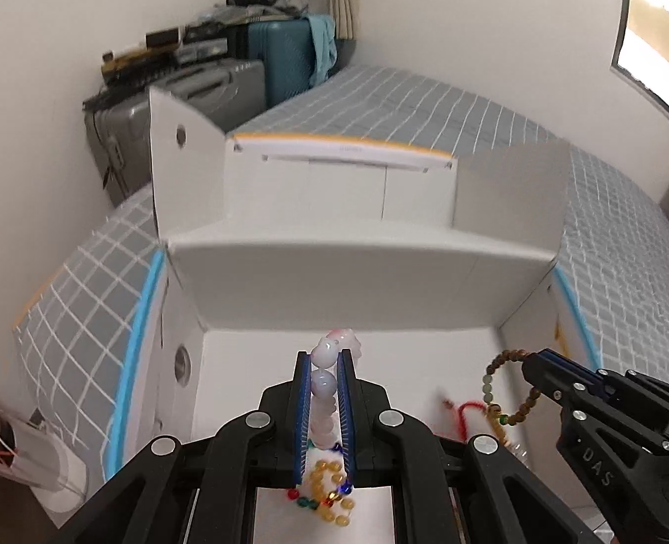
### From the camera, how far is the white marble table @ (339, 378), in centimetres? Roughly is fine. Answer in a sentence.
I can't find the white marble table in this picture.

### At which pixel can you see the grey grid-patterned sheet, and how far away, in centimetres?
(424, 102), 83 cm

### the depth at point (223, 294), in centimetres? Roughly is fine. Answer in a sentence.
It's about 24 cm away.

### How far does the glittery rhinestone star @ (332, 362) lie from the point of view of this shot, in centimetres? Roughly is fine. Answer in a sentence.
I can't answer that: there isn't a glittery rhinestone star in the photo.

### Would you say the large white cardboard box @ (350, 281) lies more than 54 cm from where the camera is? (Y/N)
N

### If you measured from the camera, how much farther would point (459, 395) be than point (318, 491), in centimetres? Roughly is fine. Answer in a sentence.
The gap is 7 cm.

